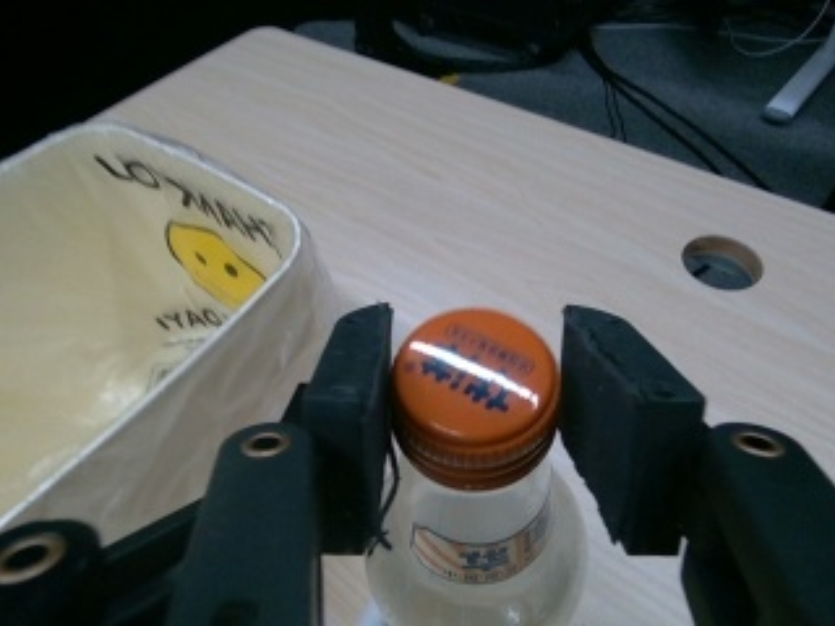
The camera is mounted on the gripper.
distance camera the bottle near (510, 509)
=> That's 9.4 cm.
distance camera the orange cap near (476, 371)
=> Close to 9.0 cm.
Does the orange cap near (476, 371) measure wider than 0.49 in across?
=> yes
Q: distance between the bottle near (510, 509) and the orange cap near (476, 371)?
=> About 2.5 cm, straight-line.
